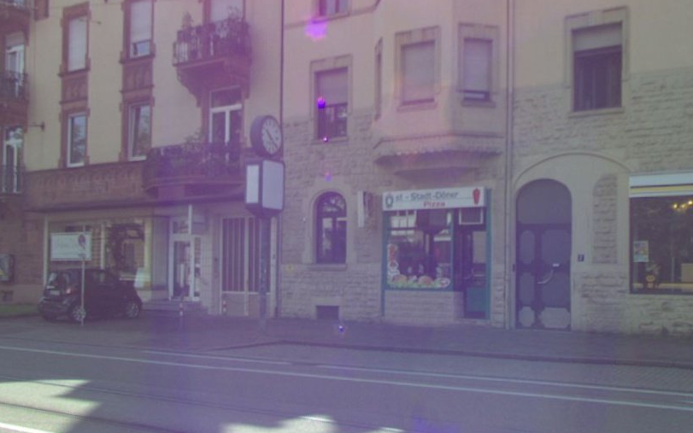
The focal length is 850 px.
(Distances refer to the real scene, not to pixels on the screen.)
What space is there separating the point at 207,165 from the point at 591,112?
11.4 metres

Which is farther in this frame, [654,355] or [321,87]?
[321,87]

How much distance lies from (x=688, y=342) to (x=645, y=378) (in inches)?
190

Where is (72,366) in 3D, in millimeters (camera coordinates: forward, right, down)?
(14290, -4666, 2485)

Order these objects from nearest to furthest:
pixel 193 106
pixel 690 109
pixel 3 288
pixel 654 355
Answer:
pixel 654 355 → pixel 690 109 → pixel 193 106 → pixel 3 288

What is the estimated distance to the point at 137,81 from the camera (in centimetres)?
2946

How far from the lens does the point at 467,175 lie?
855 inches

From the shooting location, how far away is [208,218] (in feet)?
88.5

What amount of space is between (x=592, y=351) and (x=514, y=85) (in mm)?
7224

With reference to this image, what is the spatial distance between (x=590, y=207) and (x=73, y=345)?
1263 cm

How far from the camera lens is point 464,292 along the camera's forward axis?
72.6 feet

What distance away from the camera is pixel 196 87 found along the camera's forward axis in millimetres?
27373

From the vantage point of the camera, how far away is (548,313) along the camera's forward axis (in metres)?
20.6

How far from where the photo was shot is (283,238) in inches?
990

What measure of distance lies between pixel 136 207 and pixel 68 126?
20.3 feet

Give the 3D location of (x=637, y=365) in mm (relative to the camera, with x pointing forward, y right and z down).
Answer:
(15071, 5132, 2557)

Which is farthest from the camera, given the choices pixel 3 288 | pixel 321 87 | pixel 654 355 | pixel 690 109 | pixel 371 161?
pixel 3 288

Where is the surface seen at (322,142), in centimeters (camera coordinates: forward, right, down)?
(2483, -72, -210)

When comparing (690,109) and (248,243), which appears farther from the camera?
(248,243)

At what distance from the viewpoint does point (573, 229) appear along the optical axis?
20.2 meters

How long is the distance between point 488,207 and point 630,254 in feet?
11.9

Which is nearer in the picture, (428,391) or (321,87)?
(428,391)

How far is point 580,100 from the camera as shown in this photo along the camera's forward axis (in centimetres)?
2091
